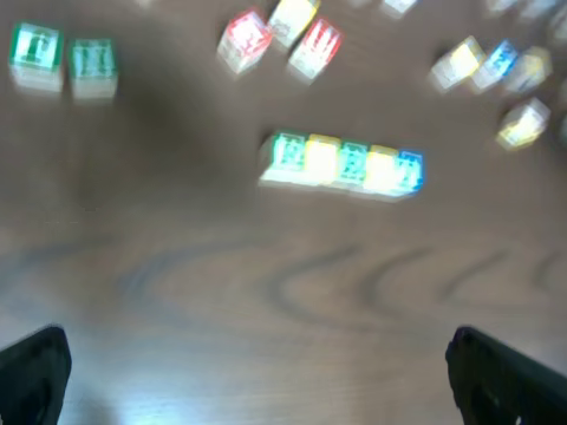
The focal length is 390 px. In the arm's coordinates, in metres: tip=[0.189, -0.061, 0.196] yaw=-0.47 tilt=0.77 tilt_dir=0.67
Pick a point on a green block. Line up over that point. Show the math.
Green block: pixel (36, 51)
Spot straight below the gripper: (147, 315)
Offset right in the image ≈ -0.091 m
Offset up in the image ≈ 0.172 m
Image right, in the arm's axes = (cos(yaw), sin(yaw)) = (cos(-0.47), sin(-0.47)) = (0.892, -0.453)
Image up, in the arm's axes = (-sin(yaw), cos(yaw)) = (0.453, 0.892)
Move = offset right × image right + offset up × image up = -0.091 × (0.892, -0.453) + 0.172 × (0.453, 0.892) = (-0.003, 0.195) m
New position = tip + move = (0.189, -0.061) + (-0.003, 0.195) = (0.186, 0.134) m
Length of the move = √((-0.003)² + 0.195²) = 0.195 m
Lined up before the move (within 0.02 m)? 0.195 ≥ 0.02, so no
